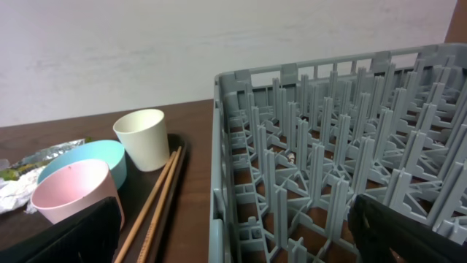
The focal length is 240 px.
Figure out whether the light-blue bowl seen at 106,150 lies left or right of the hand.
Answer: Left.
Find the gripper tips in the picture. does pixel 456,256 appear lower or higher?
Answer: Lower.
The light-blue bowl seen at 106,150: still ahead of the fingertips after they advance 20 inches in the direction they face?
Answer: No.
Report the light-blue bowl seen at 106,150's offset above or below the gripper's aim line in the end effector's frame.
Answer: 4.7 inches down.
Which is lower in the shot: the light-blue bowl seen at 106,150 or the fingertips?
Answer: The fingertips.
